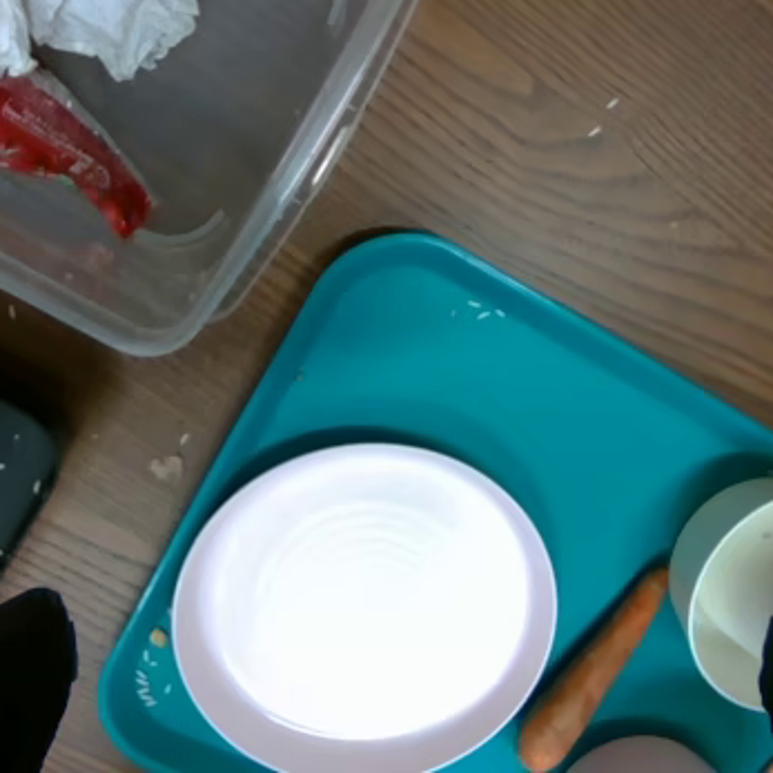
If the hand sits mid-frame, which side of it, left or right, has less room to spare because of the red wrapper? left
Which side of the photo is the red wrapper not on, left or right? right
